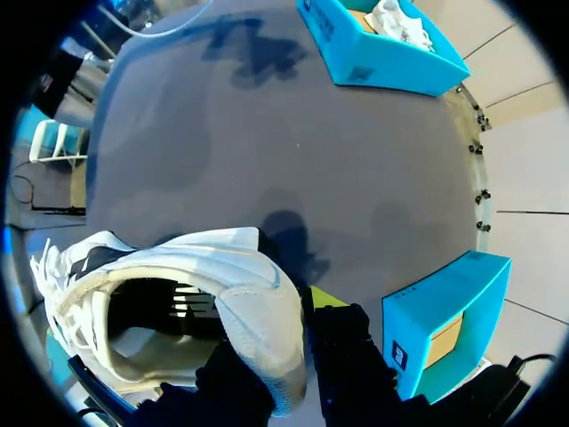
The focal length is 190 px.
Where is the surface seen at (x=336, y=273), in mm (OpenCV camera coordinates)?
(64, 89, 291)

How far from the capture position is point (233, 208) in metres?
0.27

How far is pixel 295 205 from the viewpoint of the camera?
0.28 meters

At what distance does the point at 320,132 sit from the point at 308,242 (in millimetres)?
179

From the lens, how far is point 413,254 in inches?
12.02

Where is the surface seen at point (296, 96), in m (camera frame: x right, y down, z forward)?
(-0.001, -0.212, 0.275)

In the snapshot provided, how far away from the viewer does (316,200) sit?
0.933 ft

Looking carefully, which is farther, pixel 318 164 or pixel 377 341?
pixel 377 341

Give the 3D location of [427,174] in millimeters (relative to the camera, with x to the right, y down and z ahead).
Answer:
(260, -88, 302)

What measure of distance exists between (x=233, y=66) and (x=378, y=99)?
0.29 metres

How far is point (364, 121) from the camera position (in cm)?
28.7

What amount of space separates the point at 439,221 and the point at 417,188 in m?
0.10

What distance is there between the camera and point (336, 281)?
29.2 cm

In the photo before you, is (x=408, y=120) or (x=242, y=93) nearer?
(x=242, y=93)

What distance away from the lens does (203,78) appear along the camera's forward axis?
0.843ft

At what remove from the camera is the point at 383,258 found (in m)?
0.30

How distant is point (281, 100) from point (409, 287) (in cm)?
41.6

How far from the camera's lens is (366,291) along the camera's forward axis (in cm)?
29.8

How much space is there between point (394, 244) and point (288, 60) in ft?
1.33

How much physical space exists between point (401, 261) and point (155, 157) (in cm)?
49.4

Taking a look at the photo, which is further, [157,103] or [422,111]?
[422,111]
